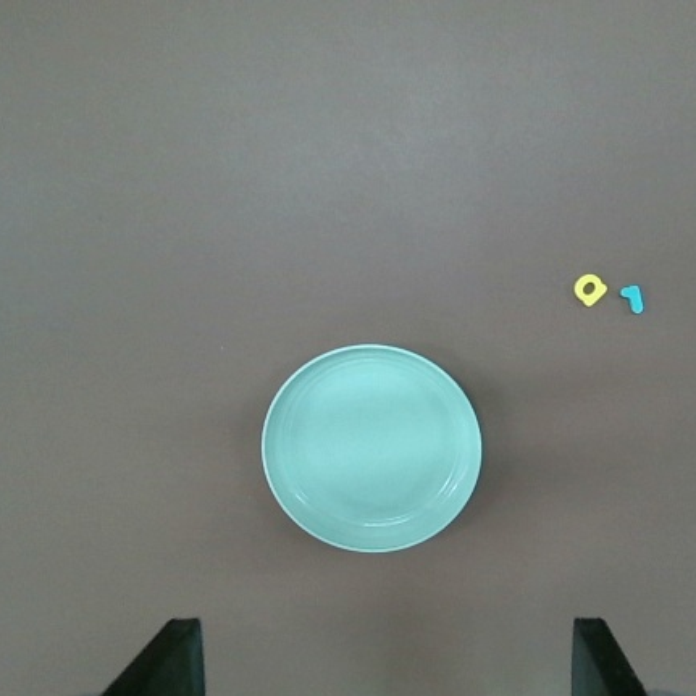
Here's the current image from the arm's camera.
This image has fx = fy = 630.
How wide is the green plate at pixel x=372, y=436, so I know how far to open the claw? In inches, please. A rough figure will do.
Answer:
roughly 8 inches
